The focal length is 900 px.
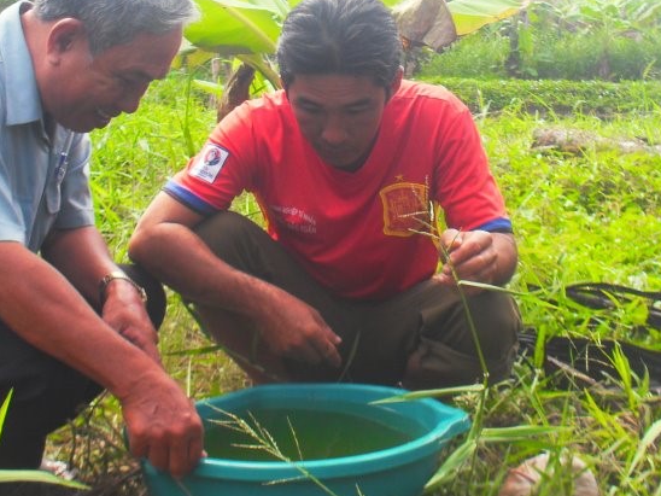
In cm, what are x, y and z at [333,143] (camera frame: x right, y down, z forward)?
(1, -25, 211)

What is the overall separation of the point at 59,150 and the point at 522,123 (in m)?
4.76

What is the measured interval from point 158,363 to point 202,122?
2.87m

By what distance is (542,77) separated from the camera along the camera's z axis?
13.1m

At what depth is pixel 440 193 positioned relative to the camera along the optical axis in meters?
2.28

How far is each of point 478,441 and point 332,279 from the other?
0.84m

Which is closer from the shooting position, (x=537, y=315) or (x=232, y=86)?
(x=537, y=315)

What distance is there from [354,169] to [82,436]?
92 cm

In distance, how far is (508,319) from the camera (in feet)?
7.06

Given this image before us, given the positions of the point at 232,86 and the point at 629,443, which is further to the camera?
the point at 232,86

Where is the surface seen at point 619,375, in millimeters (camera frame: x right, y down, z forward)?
(736, 324, 2350)

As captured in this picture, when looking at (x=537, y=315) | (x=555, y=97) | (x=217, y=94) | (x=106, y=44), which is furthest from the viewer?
(x=555, y=97)

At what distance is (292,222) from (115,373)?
882 mm

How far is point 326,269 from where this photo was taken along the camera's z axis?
7.90 ft

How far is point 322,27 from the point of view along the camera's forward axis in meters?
2.08

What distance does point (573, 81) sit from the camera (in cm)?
1203

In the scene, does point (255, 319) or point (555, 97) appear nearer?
point (255, 319)

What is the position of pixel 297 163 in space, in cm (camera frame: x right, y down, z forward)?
(-9, -22, 231)

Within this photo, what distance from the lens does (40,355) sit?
5.76 ft

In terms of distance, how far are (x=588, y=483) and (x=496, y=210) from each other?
67 centimetres

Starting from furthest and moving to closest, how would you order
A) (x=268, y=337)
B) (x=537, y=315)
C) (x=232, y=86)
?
(x=232, y=86)
(x=537, y=315)
(x=268, y=337)

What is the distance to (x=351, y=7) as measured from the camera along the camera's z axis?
211cm

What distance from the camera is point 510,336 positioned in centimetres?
218
